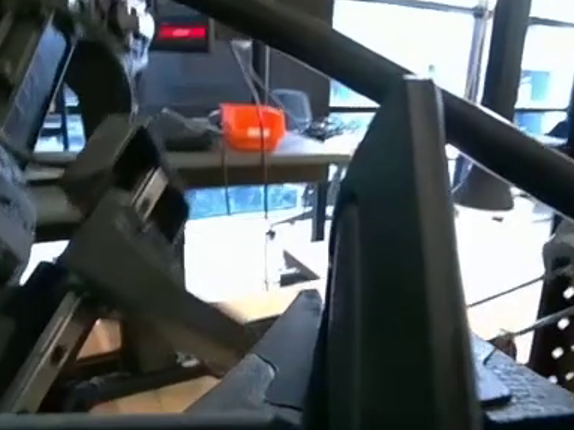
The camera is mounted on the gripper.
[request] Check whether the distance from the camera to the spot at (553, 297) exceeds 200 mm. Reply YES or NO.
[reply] YES.
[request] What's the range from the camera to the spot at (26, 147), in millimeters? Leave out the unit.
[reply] 279
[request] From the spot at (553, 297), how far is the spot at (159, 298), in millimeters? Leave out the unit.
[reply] 303
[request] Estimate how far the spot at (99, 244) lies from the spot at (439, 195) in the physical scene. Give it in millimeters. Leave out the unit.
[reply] 116
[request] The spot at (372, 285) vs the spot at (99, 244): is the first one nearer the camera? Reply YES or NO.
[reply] YES.
